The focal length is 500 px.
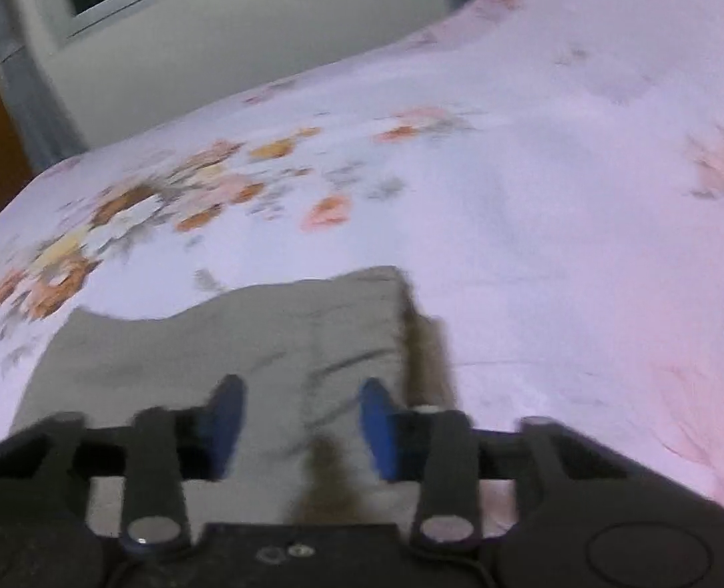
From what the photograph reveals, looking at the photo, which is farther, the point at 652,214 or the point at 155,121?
the point at 155,121

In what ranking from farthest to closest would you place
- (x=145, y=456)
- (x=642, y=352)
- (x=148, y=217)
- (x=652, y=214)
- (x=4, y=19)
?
1. (x=4, y=19)
2. (x=148, y=217)
3. (x=652, y=214)
4. (x=642, y=352)
5. (x=145, y=456)

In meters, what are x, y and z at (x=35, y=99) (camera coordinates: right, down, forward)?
(-1.339, -0.807, 1.617)

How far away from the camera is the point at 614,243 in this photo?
0.335 meters

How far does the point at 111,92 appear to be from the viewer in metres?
1.782

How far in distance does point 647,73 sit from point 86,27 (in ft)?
6.816

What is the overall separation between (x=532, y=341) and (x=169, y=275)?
0.361 m

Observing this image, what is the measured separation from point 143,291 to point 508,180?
376mm

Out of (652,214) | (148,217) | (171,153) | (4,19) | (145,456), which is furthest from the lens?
(4,19)

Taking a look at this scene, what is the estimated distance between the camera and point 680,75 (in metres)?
0.415

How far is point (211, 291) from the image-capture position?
0.437 m

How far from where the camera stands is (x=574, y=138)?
46.8cm

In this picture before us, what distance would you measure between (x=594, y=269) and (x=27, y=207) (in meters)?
1.165

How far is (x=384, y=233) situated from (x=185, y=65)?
175.2 centimetres

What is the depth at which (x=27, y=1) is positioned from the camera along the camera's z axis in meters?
1.482

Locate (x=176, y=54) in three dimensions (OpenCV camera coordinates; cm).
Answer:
(-73.3, -97.2, 174.3)

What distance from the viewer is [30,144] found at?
1701mm

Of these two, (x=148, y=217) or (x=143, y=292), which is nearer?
(x=143, y=292)

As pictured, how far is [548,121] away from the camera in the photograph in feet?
1.676

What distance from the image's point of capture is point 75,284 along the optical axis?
0.539 metres

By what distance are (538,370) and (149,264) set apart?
42.4cm

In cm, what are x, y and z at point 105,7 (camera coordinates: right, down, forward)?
(-104.1, -120.1, 161.6)

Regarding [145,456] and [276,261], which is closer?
[145,456]
